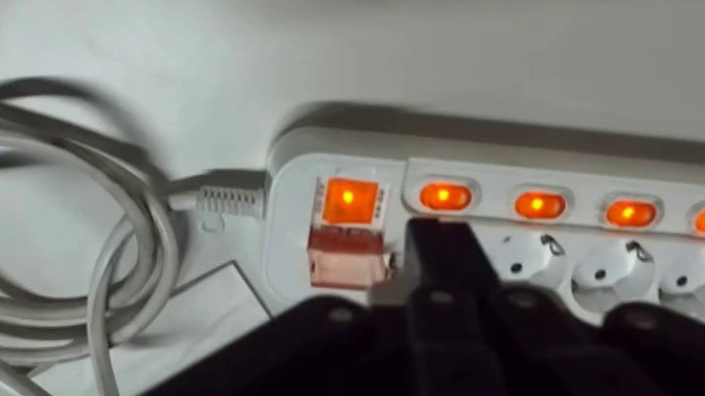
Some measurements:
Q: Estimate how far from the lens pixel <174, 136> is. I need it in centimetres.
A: 32.5 centimetres.
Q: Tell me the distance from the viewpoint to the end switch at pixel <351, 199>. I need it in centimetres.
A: 30.8 centimetres.
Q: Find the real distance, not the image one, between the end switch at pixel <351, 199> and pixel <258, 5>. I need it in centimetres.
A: 9.2 centimetres.
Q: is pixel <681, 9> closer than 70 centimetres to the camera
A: Yes.
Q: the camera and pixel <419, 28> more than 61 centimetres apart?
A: No.
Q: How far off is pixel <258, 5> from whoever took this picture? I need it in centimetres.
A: 30.5 centimetres.
